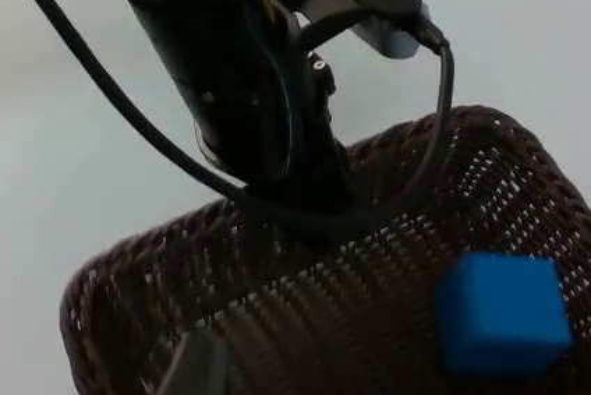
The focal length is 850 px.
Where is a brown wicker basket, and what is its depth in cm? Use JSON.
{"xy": [340, 385], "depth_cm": 48.2}
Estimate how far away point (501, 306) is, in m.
0.45
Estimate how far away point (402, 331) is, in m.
0.50
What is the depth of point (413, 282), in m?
0.52
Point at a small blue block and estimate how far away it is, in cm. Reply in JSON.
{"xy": [501, 307], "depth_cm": 45.0}
